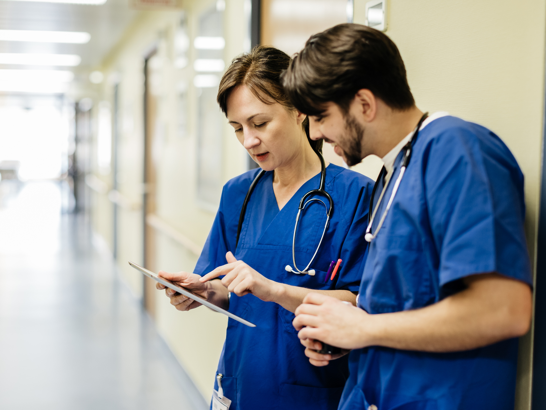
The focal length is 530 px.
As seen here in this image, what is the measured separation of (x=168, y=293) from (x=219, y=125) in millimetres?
1651

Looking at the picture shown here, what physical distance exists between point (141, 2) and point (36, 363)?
2628mm

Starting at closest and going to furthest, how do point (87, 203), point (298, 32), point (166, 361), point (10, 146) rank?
point (298, 32) < point (166, 361) < point (87, 203) < point (10, 146)

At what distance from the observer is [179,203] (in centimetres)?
394

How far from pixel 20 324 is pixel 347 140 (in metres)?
4.56

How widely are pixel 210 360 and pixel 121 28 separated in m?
4.14

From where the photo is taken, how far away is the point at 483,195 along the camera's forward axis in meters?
0.79

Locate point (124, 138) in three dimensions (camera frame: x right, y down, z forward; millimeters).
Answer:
(-1961, -872, 6927)

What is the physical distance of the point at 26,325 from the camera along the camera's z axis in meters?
4.63

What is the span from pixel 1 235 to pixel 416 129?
9895 millimetres

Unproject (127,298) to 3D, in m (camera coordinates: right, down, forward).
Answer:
(-1.58, 1.02, 5.73)

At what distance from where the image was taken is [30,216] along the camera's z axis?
12.2 m

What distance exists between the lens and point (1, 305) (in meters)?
5.22

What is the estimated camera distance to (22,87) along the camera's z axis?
11695 mm

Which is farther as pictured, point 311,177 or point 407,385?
point 311,177

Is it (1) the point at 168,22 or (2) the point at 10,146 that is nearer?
(1) the point at 168,22

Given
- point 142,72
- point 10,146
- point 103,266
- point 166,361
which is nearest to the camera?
point 166,361

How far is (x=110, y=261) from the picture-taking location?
7.59 meters

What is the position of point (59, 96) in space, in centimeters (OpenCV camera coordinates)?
(-545, -277, 1340)

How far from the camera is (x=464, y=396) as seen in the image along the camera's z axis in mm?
894

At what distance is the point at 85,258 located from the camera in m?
7.73

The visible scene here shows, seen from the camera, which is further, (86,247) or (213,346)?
(86,247)

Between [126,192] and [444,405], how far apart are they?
6.18m
